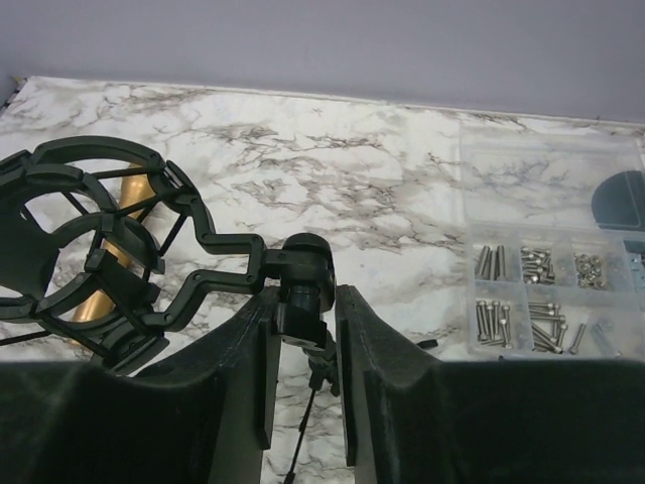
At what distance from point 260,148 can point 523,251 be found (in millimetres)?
350

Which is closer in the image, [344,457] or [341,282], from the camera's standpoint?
[344,457]

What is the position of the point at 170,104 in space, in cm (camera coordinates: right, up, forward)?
(-23.0, 20.8, 58.5)

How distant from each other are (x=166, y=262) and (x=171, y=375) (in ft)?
1.397

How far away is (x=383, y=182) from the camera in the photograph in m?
0.496

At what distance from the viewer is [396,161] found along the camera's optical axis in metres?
0.509

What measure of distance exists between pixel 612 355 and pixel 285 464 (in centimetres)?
33.0

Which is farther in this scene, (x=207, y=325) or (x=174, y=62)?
(x=174, y=62)

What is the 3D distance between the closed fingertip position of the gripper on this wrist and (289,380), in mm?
271

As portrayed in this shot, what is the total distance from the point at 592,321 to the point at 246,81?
534 millimetres

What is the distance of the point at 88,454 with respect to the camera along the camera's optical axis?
36mm

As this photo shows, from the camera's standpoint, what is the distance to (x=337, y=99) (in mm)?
568

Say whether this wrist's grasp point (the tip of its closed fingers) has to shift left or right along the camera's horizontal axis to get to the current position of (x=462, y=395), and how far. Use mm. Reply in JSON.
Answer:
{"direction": "right", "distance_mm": 17}

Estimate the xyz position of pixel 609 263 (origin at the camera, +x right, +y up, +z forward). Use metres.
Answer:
(0.307, -0.021, 0.422)

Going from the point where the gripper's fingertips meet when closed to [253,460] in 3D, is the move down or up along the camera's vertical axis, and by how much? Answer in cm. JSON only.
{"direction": "down", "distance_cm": 3.2}

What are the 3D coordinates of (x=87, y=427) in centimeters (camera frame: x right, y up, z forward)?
(-2.2, -1.7, 3.6)

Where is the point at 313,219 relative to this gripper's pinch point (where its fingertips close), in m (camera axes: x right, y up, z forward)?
(-0.007, 0.049, 0.329)

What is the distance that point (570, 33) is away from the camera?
1.426 ft

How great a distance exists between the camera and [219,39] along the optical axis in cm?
52.6

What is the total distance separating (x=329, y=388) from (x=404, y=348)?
323 millimetres

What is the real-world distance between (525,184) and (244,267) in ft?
1.160

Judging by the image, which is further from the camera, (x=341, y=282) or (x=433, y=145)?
(x=433, y=145)

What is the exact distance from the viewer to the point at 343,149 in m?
0.524

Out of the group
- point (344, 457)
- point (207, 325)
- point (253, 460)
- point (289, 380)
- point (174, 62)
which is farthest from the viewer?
point (174, 62)

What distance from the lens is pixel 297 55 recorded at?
52.8cm

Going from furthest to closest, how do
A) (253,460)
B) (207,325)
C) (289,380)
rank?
(207,325) → (289,380) → (253,460)

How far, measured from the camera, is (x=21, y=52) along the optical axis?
24.01 inches
